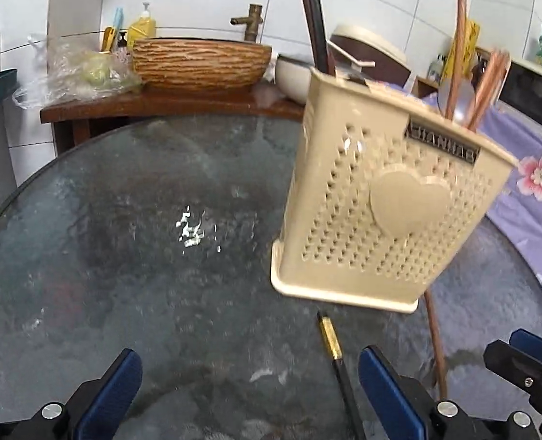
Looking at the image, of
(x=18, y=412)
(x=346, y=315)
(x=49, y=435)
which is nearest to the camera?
(x=49, y=435)

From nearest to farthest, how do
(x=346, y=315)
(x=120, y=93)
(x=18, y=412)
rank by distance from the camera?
(x=18, y=412) < (x=346, y=315) < (x=120, y=93)

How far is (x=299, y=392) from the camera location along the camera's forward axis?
15.8 centimetres

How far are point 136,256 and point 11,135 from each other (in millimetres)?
774

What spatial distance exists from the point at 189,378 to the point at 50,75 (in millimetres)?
771

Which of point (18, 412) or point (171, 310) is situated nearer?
point (18, 412)

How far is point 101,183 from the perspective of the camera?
11.88 inches

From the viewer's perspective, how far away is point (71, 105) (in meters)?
0.559

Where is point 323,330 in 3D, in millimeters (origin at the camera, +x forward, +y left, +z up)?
(196, -38, -77)

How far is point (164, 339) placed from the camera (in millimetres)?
169

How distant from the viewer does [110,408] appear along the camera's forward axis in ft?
0.224

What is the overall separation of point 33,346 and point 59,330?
2.3cm

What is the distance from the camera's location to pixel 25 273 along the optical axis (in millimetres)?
179

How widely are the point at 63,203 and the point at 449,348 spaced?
0.402 meters

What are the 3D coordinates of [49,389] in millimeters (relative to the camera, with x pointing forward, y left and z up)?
(118, 132, -96)

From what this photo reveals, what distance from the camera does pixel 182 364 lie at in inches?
6.22

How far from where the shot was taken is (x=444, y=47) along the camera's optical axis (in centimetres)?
102.2

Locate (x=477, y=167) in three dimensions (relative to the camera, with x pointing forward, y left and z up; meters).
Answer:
(0.147, -0.125, 0.037)

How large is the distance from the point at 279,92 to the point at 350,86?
793 millimetres

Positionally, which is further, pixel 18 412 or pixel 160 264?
pixel 160 264

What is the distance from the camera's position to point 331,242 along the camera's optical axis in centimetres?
19.3

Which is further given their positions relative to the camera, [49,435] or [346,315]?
[346,315]

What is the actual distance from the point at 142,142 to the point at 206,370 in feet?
1.189
